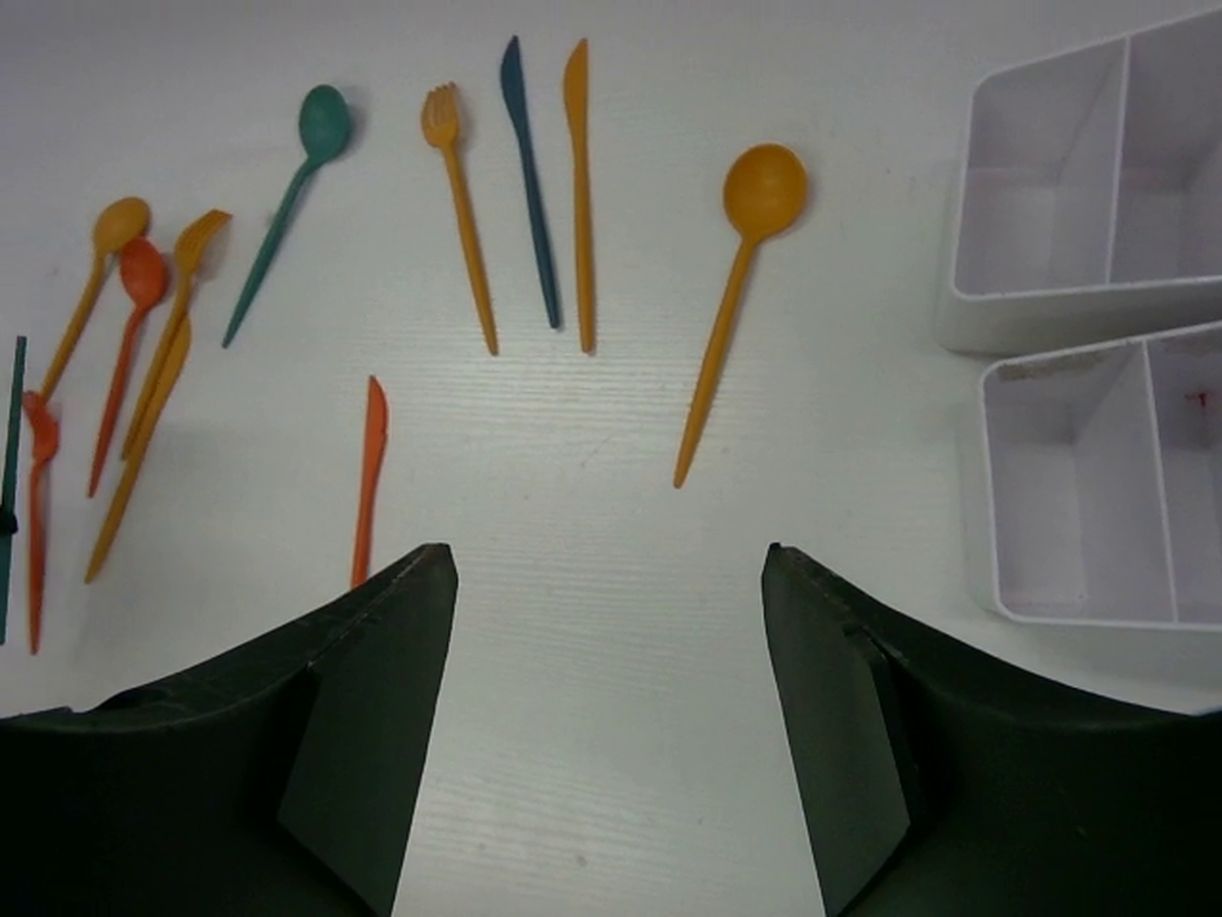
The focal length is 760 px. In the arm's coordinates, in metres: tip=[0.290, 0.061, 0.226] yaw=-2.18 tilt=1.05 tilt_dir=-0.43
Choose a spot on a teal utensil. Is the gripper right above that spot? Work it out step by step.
Teal utensil: pixel (325, 123)
Spot straight below the gripper: (749, 574)
Error right in the picture ≈ -0.246 m
Error up in the picture ≈ 0.274 m
Picture right, in the arm's axes = (cos(yaw), sin(yaw)) = (cos(-2.18), sin(-2.18)) = (-0.572, -0.820)
Picture up, in the arm's axes = (-sin(yaw), cos(yaw)) = (0.820, -0.572)
Move = error right * picture right + error up * picture up = -0.246 * (-0.572, -0.820) + 0.274 * (0.820, -0.572) = (0.365, 0.045) m
Target = tip + move = (0.290, 0.061) + (0.365, 0.045) = (0.655, 0.106) m
Distance to move = sqrt(0.365^2 + 0.045^2) = 0.368 m
Lined up (within 0.02 m)? 0.368 >= 0.02, so no
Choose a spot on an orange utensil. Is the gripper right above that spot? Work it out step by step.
Orange utensil: pixel (375, 402)
Spot straight below the gripper: (749, 574)
Error right in the picture ≈ -0.212 m
Error up in the picture ≈ 0.100 m
Picture right, in the arm's axes = (cos(yaw), sin(yaw)) = (cos(-2.18), sin(-2.18)) = (-0.572, -0.820)
Picture up, in the arm's axes = (-sin(yaw), cos(yaw)) = (0.820, -0.572)
Move = error right * picture right + error up * picture up = -0.212 * (-0.572, -0.820) + 0.100 * (0.820, -0.572) = (0.203, 0.117) m
Target = tip + move = (0.290, 0.061) + (0.203, 0.117) = (0.493, 0.178) m
Distance to move = sqrt(0.203^2 + 0.117^2) = 0.234 m
Lined up (within 0.02 m)? 0.234 >= 0.02, so no
